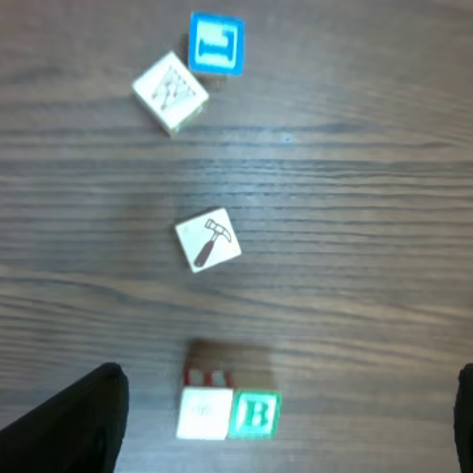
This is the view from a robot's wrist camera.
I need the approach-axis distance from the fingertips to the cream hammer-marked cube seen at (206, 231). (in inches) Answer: 5.8 in
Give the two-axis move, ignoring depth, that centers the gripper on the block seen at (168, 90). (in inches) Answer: left 2.5 in / up 1.7 in
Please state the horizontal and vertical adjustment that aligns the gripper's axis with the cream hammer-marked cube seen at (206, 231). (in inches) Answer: left 1.7 in / down 1.2 in
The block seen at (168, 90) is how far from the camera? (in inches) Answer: 9.1 in
